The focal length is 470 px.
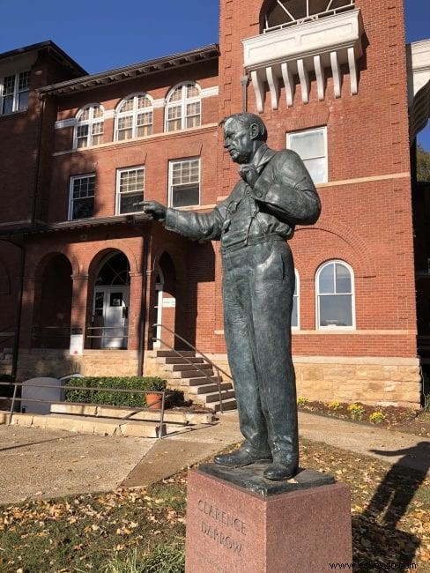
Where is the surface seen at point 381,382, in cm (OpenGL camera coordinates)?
(454, -261, -1284)

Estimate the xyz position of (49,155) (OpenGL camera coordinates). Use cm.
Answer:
(-704, 557, -2000)

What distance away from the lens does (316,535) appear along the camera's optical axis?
264 centimetres

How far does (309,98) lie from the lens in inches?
590

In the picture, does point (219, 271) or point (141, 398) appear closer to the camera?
point (141, 398)

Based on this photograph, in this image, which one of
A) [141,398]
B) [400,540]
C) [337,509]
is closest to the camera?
[337,509]

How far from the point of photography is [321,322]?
45.9 feet

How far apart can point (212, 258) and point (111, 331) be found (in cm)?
486

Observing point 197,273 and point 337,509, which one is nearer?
point 337,509

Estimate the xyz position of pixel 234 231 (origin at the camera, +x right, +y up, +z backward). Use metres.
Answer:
(0.14, 0.38, -3.26)

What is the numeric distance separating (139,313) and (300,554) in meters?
12.1

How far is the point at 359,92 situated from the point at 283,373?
535 inches

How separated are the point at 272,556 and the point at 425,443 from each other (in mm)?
7488

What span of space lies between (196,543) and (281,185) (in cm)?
228

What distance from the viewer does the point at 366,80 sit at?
1419cm

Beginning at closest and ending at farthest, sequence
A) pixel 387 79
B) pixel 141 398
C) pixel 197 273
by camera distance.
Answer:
pixel 141 398 → pixel 387 79 → pixel 197 273

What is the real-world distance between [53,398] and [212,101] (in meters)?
11.8

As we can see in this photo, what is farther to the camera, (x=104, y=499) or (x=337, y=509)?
(x=104, y=499)

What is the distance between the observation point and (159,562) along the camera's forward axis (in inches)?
141

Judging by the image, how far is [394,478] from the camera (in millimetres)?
6379

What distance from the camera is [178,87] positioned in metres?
18.2

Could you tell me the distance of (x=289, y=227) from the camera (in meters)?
3.16

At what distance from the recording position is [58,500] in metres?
5.25
